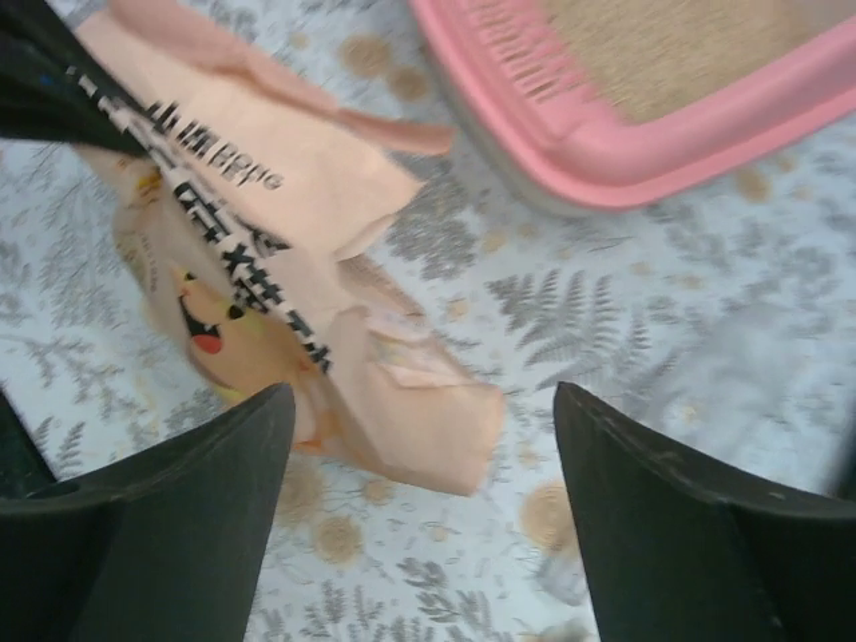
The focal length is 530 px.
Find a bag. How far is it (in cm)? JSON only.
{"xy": [391, 407], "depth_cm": 20.6}
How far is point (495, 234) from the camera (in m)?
0.384
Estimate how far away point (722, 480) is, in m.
0.080
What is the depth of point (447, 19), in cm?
31.7
